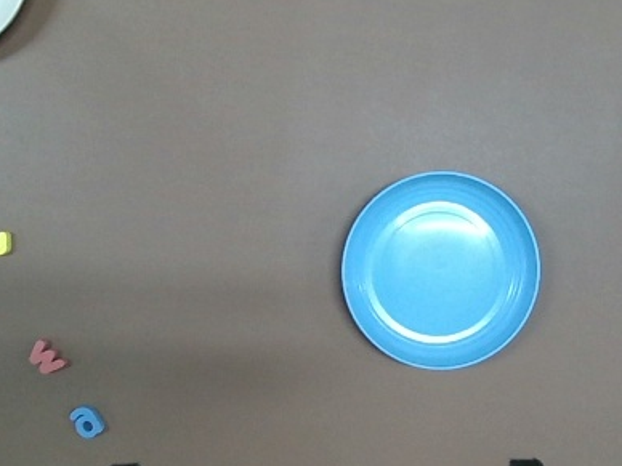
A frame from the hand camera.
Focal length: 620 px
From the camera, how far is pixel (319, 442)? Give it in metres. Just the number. 0.642
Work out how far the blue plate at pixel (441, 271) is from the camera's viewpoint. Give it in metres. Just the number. 0.622
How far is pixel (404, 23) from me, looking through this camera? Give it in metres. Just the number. 0.621
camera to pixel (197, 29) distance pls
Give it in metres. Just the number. 0.633
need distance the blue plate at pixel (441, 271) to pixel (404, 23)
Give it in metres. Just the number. 0.253
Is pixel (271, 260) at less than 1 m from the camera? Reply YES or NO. YES
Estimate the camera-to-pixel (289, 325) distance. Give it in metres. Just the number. 0.638
